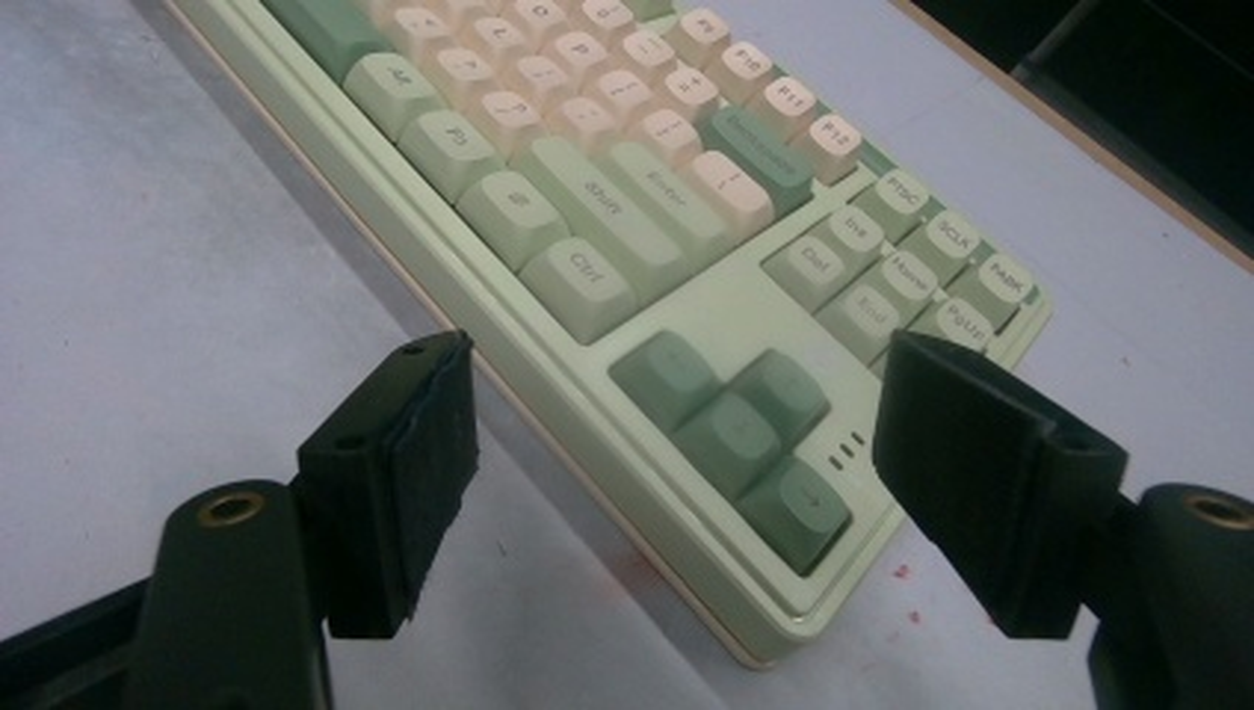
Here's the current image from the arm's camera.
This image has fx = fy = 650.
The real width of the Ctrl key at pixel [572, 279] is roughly 23mm.
